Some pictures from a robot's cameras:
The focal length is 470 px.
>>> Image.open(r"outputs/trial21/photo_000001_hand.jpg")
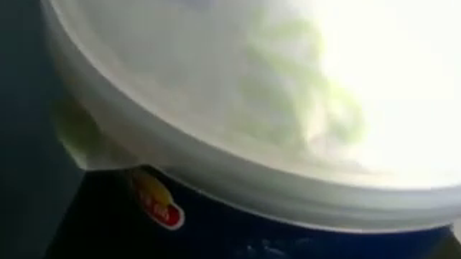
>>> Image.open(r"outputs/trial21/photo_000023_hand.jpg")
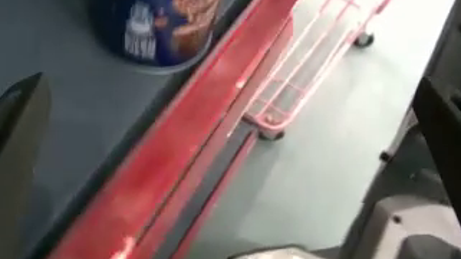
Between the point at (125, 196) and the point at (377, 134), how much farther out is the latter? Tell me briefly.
Depth difference is 130.6 centimeters.
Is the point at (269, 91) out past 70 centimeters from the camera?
yes
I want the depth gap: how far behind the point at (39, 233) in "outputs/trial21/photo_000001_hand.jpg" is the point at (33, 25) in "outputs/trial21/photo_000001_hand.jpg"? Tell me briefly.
by 6.1 centimeters
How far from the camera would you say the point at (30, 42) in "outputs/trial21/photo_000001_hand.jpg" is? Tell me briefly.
It's roughly 28.4 centimeters from the lens.
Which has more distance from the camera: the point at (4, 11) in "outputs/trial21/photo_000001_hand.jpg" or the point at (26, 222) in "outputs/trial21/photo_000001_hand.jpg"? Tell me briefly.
The point at (4, 11) in "outputs/trial21/photo_000001_hand.jpg" is further.
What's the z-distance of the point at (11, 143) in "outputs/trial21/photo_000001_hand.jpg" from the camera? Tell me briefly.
Estimated at 25.0 centimeters.
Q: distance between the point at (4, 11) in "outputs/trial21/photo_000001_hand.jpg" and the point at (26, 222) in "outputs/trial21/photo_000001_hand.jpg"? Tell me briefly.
Just about 14.3 centimeters.
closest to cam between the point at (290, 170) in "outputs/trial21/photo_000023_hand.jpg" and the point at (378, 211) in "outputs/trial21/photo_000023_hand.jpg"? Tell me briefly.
The point at (378, 211) in "outputs/trial21/photo_000023_hand.jpg" is nearer the lens.
